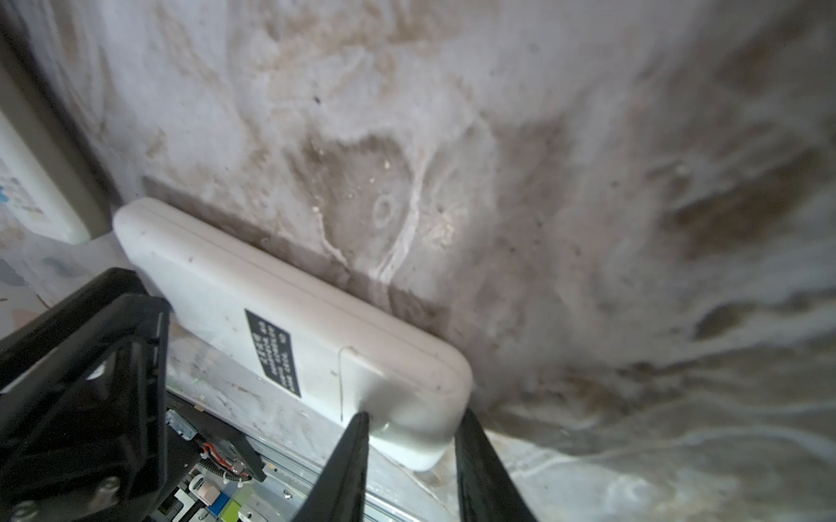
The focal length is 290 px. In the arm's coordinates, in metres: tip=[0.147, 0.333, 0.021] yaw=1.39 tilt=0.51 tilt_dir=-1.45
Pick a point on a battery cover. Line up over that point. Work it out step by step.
Battery cover: at (403, 375)
Where the gripper would land: (407, 426)
Error right in the picture ≈ 0.001 m
Error up in the picture ≈ 0.031 m
Picture right, in the arm's axes = (cos(yaw), sin(yaw)) = (cos(1.39), sin(1.39)) = (0.180, 0.984)
Picture up, in the arm's axes = (-sin(yaw), cos(yaw)) = (-0.984, 0.180)
Move = error right × picture right + error up × picture up = 0.001 × (0.180, 0.984) + 0.031 × (-0.984, 0.180) = (-0.030, 0.007) m
Target = tip + move = (0.147, 0.333) + (-0.030, 0.007) = (0.117, 0.340) m
Distance to move = √((-0.030)² + 0.007²) = 0.031 m
Lined up to begin with (within 0.02 m)? 0.031 ≥ 0.02, so no
